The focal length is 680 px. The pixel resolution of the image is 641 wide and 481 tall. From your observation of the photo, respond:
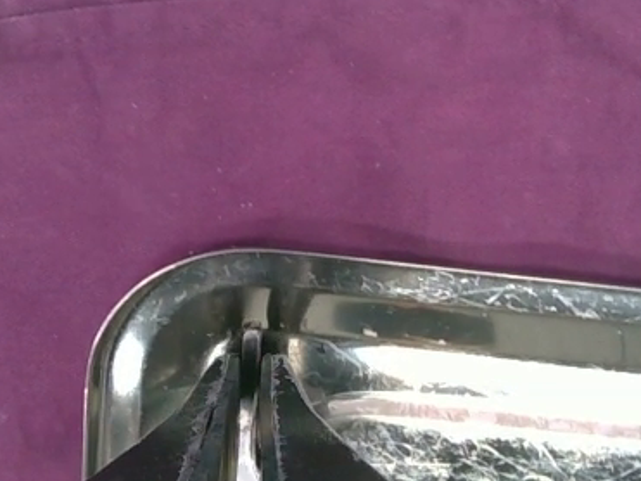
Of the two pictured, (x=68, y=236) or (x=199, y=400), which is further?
(x=68, y=236)

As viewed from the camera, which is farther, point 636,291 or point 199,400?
point 636,291

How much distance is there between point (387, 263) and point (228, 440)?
0.200ft

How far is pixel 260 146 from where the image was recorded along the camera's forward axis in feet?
0.448

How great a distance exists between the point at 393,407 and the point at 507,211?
0.052m

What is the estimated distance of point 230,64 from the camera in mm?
132

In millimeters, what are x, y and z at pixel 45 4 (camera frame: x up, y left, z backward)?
(45, 53, -127)

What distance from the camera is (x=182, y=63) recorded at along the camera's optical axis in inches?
5.15

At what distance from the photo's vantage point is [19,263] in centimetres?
14.1

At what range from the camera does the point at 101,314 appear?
14.4cm

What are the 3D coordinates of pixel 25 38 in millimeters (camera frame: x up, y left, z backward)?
(39, 57, -128)

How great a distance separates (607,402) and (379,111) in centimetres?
8.7

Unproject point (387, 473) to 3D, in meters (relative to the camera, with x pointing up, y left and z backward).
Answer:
(-0.055, -0.016, -0.159)

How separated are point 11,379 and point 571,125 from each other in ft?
0.434

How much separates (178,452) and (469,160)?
83mm

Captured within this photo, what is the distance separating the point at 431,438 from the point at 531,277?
4.5 centimetres

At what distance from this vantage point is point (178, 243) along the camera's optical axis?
5.54 inches

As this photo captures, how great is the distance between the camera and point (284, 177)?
0.139 m

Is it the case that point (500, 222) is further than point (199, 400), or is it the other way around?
point (500, 222)

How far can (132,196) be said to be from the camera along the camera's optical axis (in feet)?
0.452

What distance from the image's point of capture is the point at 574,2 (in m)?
0.131
